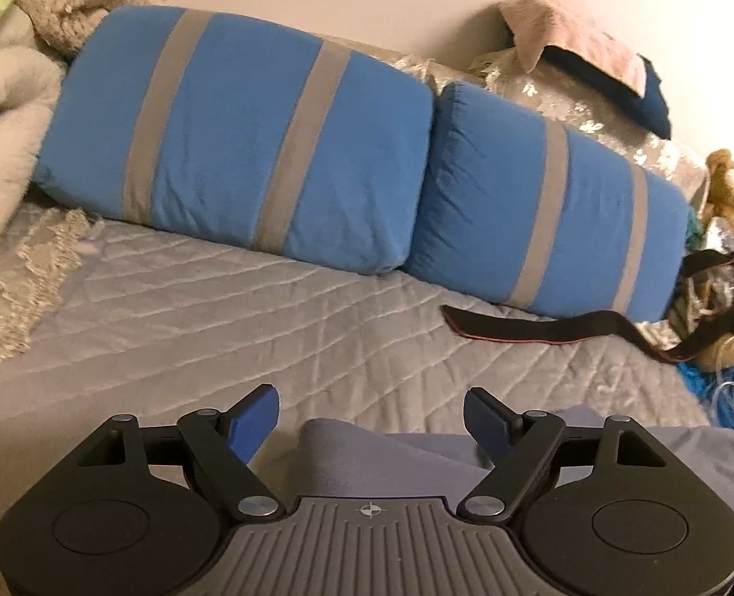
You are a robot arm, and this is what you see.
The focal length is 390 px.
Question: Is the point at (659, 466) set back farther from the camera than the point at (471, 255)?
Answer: No

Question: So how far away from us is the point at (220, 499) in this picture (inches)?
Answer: 2.5 inches

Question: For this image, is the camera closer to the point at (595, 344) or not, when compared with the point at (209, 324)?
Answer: No

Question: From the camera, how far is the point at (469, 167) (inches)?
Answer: 20.7 inches

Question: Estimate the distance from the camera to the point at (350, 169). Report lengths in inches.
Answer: 19.5 inches

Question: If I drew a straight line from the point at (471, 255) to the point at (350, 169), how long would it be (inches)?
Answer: 8.6 inches

